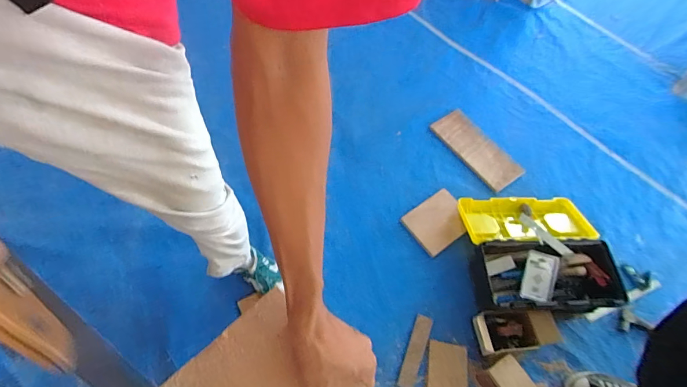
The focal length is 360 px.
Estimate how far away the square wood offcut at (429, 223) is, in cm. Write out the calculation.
Edges: (412, 236), (457, 201)
Physical size ≈ 20.1 cm
Apparent size = √((457 - 412)² + (236 - 201)²) = 57 px
Distance = focal length × physical size / apparent size = 360 × 20.1 / 57 = 126.9 cm
